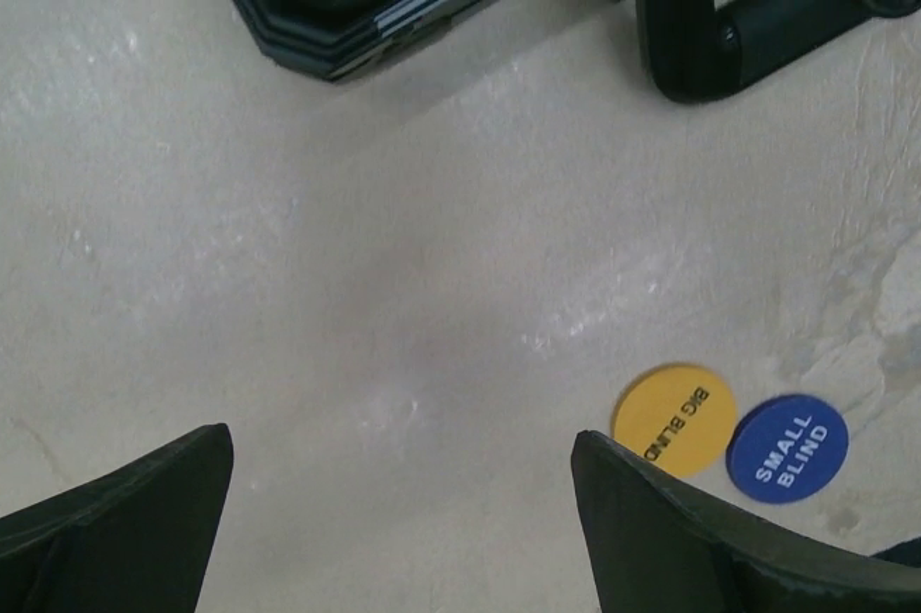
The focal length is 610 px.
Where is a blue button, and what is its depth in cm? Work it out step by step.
Location: (789, 449)
Edge pixels: (744, 493), (831, 406)
Apparent size = sqrt((831 - 744)^2 + (493 - 406)^2) = 123 px
Real size ≈ 4.7 cm
Distance from the camera = focal length * real size / apparent size = 610 * 4.7 / 123 = 23.3 cm
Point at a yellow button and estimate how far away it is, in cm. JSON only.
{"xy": [678, 411], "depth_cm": 23.1}
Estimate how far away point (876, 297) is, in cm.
22.3
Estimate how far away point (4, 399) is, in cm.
22.0
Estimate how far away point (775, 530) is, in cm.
8.6
